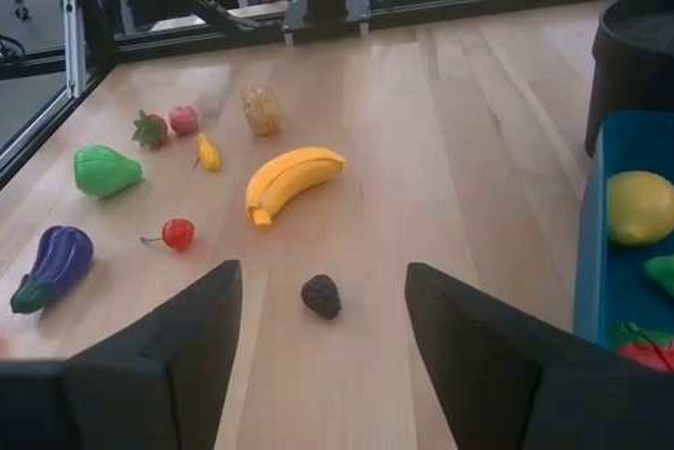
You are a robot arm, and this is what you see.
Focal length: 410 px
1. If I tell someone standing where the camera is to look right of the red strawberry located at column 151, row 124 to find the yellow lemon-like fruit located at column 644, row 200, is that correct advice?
yes
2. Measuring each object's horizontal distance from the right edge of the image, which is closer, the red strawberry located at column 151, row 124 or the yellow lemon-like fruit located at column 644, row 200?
the yellow lemon-like fruit
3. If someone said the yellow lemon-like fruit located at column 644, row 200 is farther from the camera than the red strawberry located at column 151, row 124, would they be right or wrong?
wrong
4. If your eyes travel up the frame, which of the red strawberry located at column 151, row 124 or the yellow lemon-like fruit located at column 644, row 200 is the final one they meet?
the red strawberry
